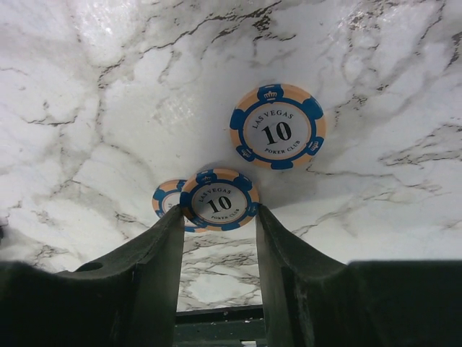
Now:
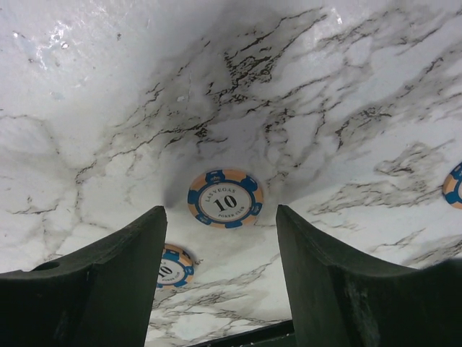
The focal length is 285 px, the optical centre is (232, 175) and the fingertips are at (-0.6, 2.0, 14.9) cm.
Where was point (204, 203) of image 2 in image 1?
[250, 132]
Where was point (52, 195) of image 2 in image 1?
[71, 102]
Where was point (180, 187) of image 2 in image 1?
[224, 106]
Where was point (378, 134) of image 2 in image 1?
out of view
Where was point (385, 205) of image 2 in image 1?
out of view
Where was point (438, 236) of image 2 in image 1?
out of view
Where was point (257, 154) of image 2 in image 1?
[330, 66]
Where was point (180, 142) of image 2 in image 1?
[233, 35]
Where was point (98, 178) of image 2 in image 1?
[125, 83]
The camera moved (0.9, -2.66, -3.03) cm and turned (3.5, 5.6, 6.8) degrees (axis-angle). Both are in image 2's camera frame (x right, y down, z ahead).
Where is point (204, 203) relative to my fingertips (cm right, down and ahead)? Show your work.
Same point in image 1: (250, 132)
Lens distortion: small
Without the rotation = (250, 132) rotated by (-3.5, -5.6, -6.8) degrees = (218, 149)
Parallax in y = 149 − 203 = -54 px
Pixels from centre = 149 − 175 = -26 px
Depth = (focal length × move down − pixels from centre × move ahead) ÷ parallax = (285 × (-2.66) − (-26) × (-3.03)) ÷ (-54) = (-758.1 − 78.78) ÷ (-54) = -836.88 ÷ (-54) = 15.5 cm
Right of the camera = (x − centre x) × depth ÷ focal length = (204 − 232) × 15.5 ÷ 285 = -1.5 cm
Down from the camera = (y − centre y) × depth ÷ focal length = (203 − 175) × 15.5 ÷ 285 = 1.5 cm
From the fingertips = (right, down, depth) − fingertips = (-1.5, 1.5, 15.5) − (-0.6, 2.0, 14.9) = (-0.9, -0.5, 0.6) cm
Between the fingers? maybe
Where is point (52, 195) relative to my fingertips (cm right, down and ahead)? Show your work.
Same point in image 1: (71, 102)
Lens distortion: small
Without the rotation = (71, 102) rotated by (-3.5, -5.6, -6.8) degrees = (27, 138)
Parallax in y = 138 − 195 = -57 px
Pixels from centre = 138 − 175 = -37 px
Depth = (focal length × move down − pixels from centre × move ahead) ÷ parallax = (285 × (-2.66) − (-37) × (-3.03)) ÷ (-57) = (-758.1 − 112.11) ÷ (-57) = -870.21 ÷ (-57) = 15.3 cm
Right of the camera = (x − centre x) × depth ÷ focal length = (52 − 232) × 15.3 ÷ 285 = -9.7 cm
Down from the camera = (y − centre y) × depth ÷ focal length = (195 − 175) × 15.3 ÷ 285 = 1.1 cm
From the fingertips = (right, down, depth) − fingertips = (-9.7, 1.1, 15.3) − (-0.6, 2.0, 14.9) = (-9.1, -0.9, 0.4) cm
Between the fingers? no
